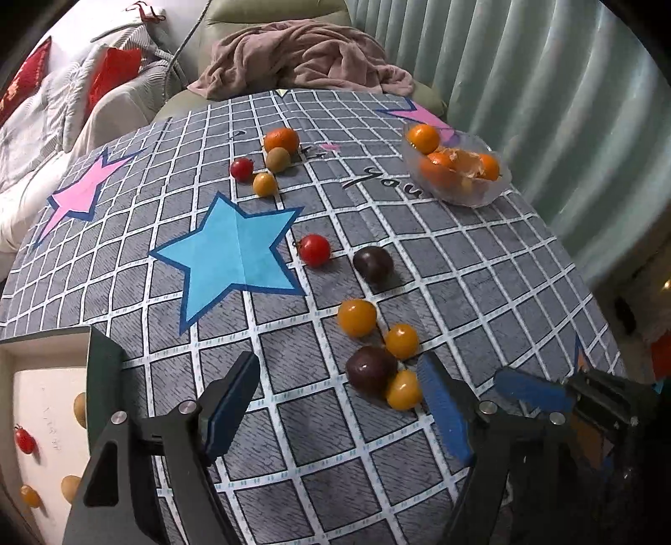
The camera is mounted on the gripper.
Is the breadth of the dark round fruit at 373,262 smaller than 5.4 cm?
(A) No
(B) Yes
(B)
What is the true 3D distance from the red tomato at 313,247 to the dark round fruit at 373,262?
(A) 2.5 cm
(B) 4.1 cm
(B)
Grasp planning: width of the red tomato at 313,247?
2.1 cm
At what distance from the camera does the dark round fruit at 373,262 appear?
(A) 16.2 cm
(B) 32.2 cm
(A)
